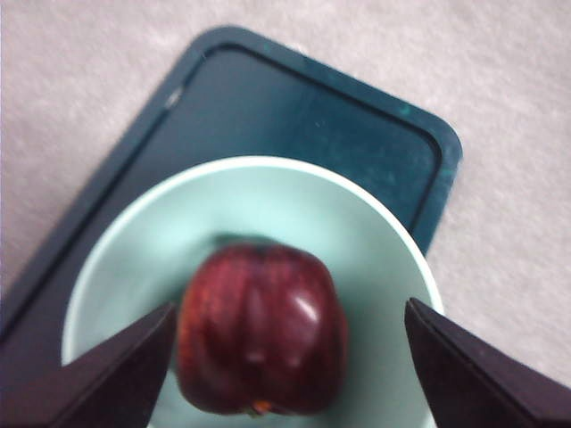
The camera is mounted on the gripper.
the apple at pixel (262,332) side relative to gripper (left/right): left
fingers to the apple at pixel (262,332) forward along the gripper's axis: 0.7 cm
